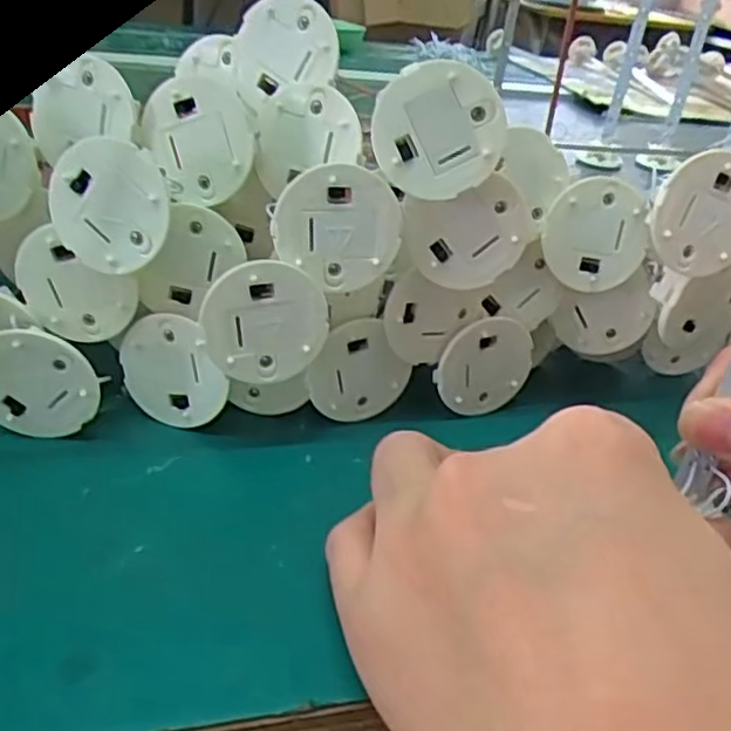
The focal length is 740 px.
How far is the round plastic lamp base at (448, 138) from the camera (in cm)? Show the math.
Opposite edges: (439, 59), (439, 200)
Real size: about 4.2 cm
Size in the image = 200 - 59 = 141 px
Depth = focal length * real size / size in the image = 740 * 4.2 / 141 = 22.0 cm
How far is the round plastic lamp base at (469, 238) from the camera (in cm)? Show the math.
Opposite edges: (406, 253), (531, 217)
Real size: about 4.1 cm
Size in the image = sqrt((531 - 406)^2 + (253 - 217)^2) = 130 px
Depth = focal length * real size / size in the image = 740 * 4.1 / 130 = 23.3 cm
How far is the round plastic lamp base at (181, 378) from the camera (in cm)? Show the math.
Opposite edges: (175, 314), (175, 427)
Real size: about 3.8 cm
Size in the image = 427 - 314 = 113 px
Depth = focal length * real size / size in the image = 740 * 3.8 / 113 = 24.9 cm
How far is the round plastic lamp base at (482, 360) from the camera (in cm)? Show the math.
Opposite edges: (436, 366), (532, 366)
Real size: about 3.5 cm
Size in the image = 532 - 436 = 96 px
Depth = focal length * real size / size in the image = 740 * 3.5 / 96 = 27.0 cm
